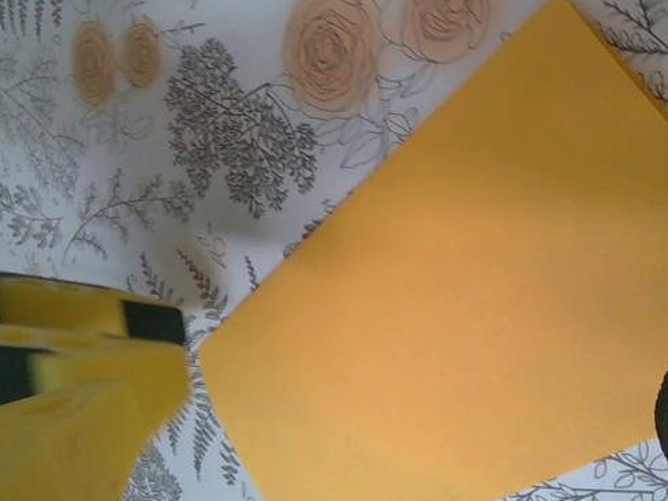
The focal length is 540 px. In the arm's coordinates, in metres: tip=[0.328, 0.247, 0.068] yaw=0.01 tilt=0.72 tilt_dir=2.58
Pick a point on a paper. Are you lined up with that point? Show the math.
Paper: at (471, 333)
Where the gripper would land if lowered vertically: (522, 321)
Offset right in the image ≈ -0.015 m
Offset up in the image ≈ -0.006 m
Image right, in the arm's axes = (cos(yaw), sin(yaw)) = (cos(0.01), sin(0.01)) = (1.000, 0.010)
Image up, in the arm's axes = (-sin(yaw), cos(yaw)) = (-0.010, 1.000)
Move = offset right * image right + offset up * image up = -0.015 * (1.000, 0.010) + (-0.006) * (-0.010, 1.000) = (-0.015, -0.006) m
New position = tip + move = (0.328, 0.247) + (-0.015, -0.006) = (0.313, 0.241) m
Length of the move = sqrt((-0.015)^2 + (-0.006)^2) = 0.016 m
Lined up (within 0.02 m)? 0.016 < 0.02, so yes
